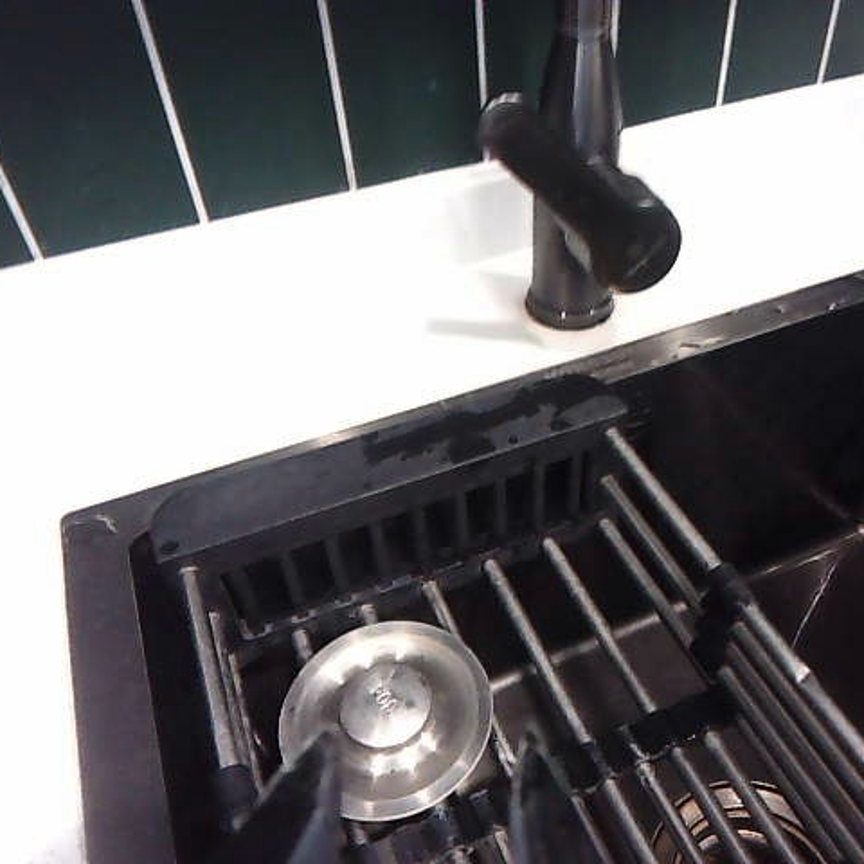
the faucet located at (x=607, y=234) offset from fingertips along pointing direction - 274 millimeters
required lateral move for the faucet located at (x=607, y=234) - Right
